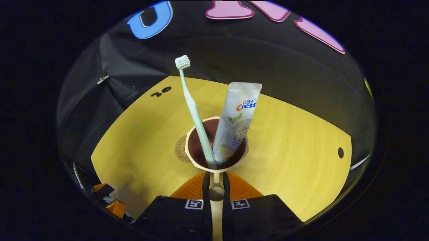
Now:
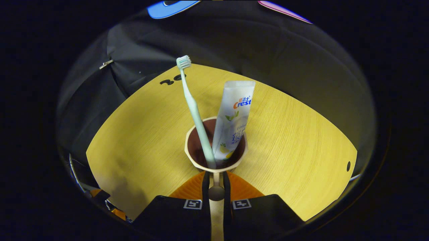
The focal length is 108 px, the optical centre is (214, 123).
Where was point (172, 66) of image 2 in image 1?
[161, 80]
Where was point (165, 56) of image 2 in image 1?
[153, 71]
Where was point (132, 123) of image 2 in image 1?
[131, 128]
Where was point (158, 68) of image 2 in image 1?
[149, 82]
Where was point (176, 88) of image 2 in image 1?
[165, 99]
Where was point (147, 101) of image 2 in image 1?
[142, 111]
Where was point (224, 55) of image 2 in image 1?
[198, 67]
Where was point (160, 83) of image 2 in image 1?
[151, 95]
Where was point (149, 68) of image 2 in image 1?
[141, 82]
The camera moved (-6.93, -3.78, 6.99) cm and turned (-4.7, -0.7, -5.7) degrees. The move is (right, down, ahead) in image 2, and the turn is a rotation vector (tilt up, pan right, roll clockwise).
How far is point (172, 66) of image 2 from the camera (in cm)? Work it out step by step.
In image 1: (161, 80)
Lens distortion: too large to triangulate
Depth ≈ 51.7 cm
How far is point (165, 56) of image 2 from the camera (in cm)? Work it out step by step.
In image 1: (153, 71)
Lens distortion: too large to triangulate
Depth ≈ 44.1 cm
